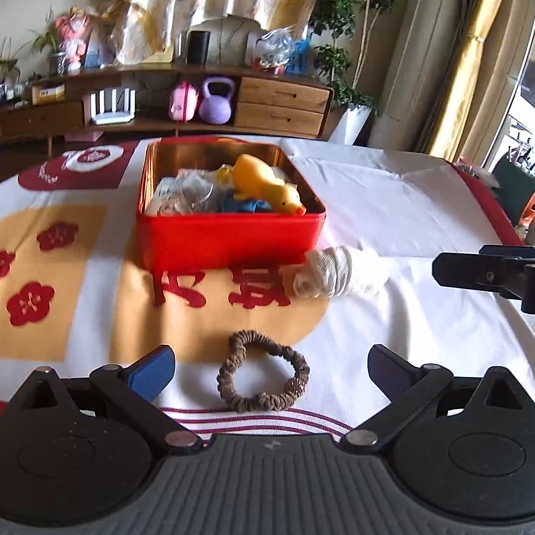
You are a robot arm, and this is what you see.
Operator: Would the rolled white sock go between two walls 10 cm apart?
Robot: yep
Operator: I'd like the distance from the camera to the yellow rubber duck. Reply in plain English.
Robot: The yellow rubber duck lies at roughly 28.9 cm from the camera.
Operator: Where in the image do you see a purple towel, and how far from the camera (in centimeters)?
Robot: I don't see a purple towel.
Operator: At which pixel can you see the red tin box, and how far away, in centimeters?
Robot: (230, 241), 27.5 cm
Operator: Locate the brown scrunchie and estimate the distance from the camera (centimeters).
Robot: (263, 373), 22.7 cm
